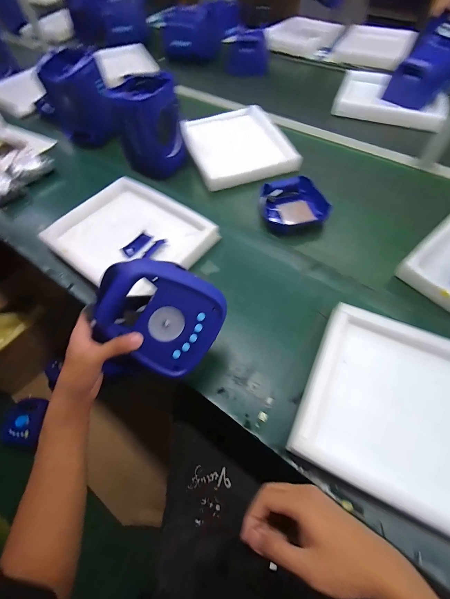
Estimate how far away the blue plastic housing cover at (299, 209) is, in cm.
72.9
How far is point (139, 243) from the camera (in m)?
0.652
